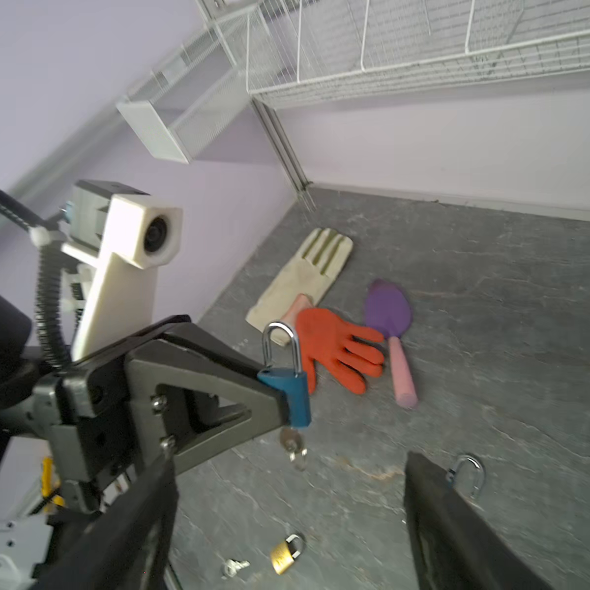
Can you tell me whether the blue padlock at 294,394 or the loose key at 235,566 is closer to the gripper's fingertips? The blue padlock
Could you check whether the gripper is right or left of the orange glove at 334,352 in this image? Left
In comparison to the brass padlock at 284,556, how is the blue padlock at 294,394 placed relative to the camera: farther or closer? Closer
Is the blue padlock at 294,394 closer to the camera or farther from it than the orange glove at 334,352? Closer
